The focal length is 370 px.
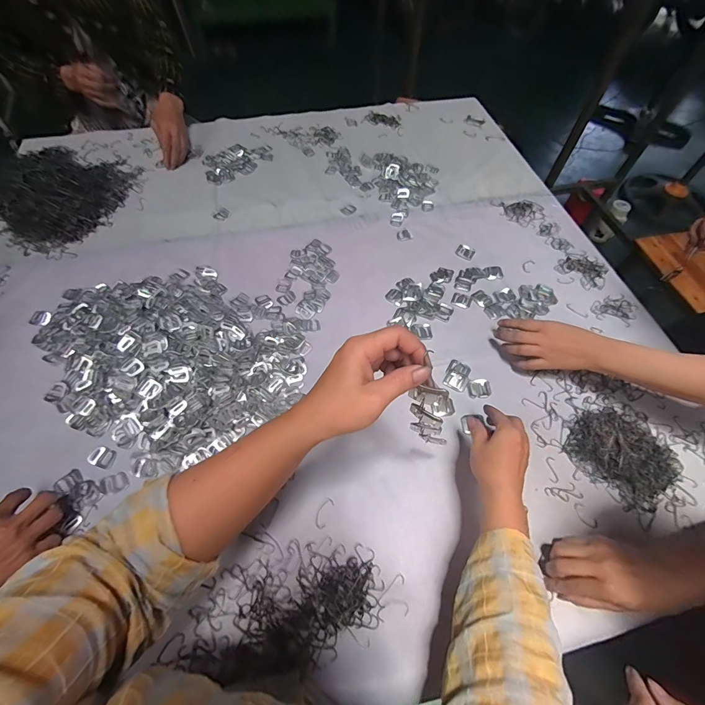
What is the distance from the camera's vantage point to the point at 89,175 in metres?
0.796

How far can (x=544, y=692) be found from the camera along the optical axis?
0.918 ft

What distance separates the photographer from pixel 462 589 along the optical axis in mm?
369

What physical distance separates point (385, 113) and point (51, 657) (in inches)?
46.87

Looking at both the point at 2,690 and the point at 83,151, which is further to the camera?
the point at 83,151

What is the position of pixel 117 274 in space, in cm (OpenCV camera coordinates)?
(-43.4, -14.4, 67.6)

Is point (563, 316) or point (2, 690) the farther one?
point (563, 316)

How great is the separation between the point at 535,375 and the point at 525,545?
31.2 cm

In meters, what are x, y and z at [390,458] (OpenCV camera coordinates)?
(0.053, 0.152, 0.521)

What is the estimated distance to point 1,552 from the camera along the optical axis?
1.216ft

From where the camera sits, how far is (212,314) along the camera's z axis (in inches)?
24.50

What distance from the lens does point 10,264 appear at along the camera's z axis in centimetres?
69.1

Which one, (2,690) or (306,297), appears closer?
(2,690)

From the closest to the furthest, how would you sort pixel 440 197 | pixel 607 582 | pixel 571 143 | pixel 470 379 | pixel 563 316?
pixel 607 582 → pixel 470 379 → pixel 563 316 → pixel 440 197 → pixel 571 143

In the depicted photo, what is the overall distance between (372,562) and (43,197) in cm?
86.2

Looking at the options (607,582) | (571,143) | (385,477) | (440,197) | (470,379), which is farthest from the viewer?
(571,143)

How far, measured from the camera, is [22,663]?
195mm

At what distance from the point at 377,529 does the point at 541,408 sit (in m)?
0.314

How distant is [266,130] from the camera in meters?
0.949

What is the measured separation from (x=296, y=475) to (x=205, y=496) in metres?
0.222

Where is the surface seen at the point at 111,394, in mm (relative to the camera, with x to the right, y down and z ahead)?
(-357, 62, 542)

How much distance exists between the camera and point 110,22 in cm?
92.9

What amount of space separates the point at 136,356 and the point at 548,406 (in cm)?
63.2
